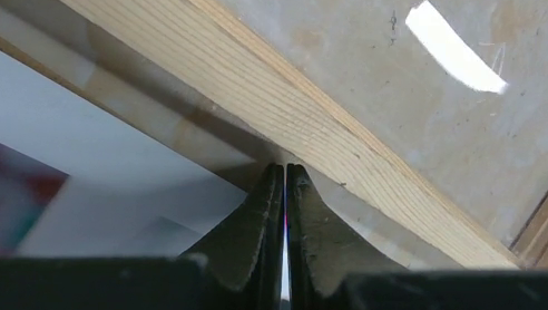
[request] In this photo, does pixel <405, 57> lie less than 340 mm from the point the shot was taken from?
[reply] yep
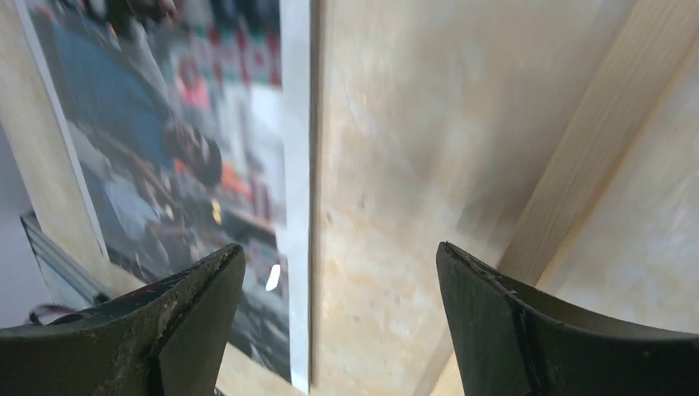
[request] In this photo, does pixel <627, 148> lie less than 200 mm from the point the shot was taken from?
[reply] yep
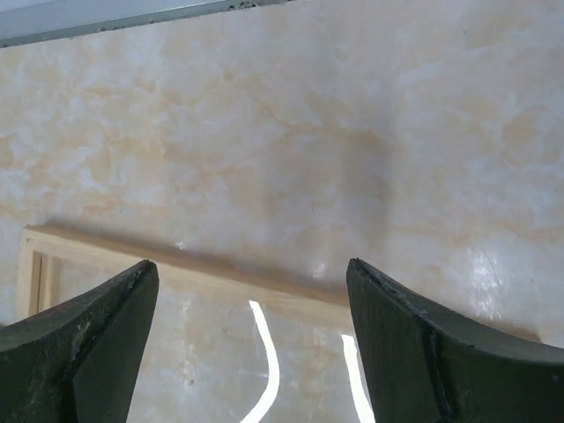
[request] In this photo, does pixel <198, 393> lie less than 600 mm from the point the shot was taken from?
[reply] yep
